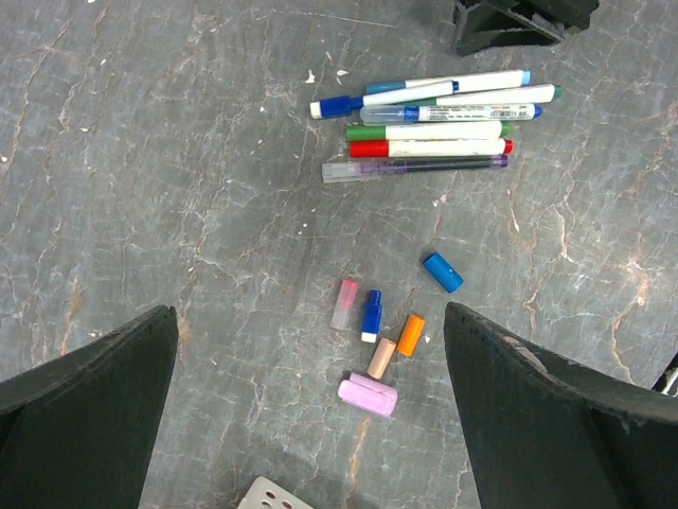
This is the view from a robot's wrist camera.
Operator: distance camera the point at x=33, y=312
[A] 38 centimeters
[B] 21 centimeters
Robot: [A] 38 centimeters
Operator: The point at x=33, y=312 and the point at x=91, y=437: distance?
[A] 36 centimeters
[B] 77 centimeters
Robot: [A] 36 centimeters
Operator: Let me know the depth of the point at x=664, y=326.
[A] 72 centimeters
[B] 35 centimeters
[C] 17 centimeters
Robot: [B] 35 centimeters
Operator: depth check: the point at x=91, y=437 vs the point at x=496, y=224, which is farther
[A] the point at x=91, y=437
[B] the point at x=496, y=224
Robot: [B] the point at x=496, y=224
Operator: Depth reading at the point at x=158, y=242?
[A] 74 centimeters
[B] 38 centimeters
[C] 146 centimeters
Robot: [B] 38 centimeters
